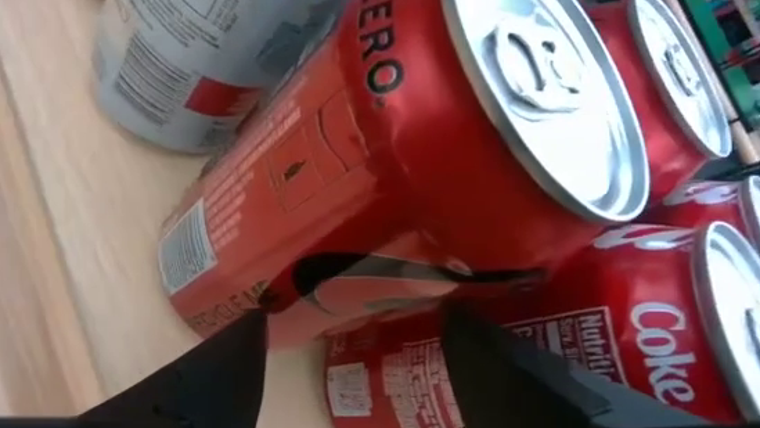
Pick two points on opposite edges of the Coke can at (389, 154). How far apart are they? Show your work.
Physical span ≈ 12.0 cm
Edge pixels: (179, 207), (626, 95)
Span in the image = sqrt((626 - 179)^2 + (207 - 95)^2) = 461 px
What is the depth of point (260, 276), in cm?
11.3
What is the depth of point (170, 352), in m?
0.144
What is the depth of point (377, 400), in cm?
14.3
